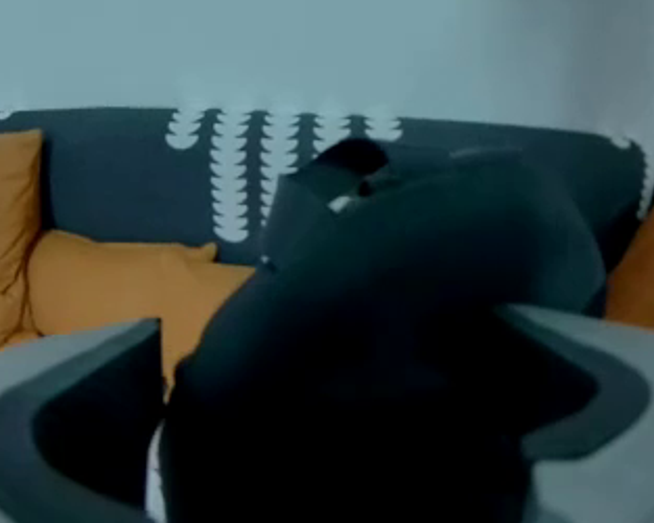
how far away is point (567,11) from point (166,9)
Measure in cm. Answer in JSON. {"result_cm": 54.8}
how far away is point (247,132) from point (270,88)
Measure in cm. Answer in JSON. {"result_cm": 6.9}
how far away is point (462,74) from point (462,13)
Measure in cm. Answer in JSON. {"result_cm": 8.1}
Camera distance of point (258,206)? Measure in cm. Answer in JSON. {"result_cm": 40.3}
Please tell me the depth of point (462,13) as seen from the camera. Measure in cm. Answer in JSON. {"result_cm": 29.2}
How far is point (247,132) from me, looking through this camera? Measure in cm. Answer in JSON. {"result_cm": 37.0}
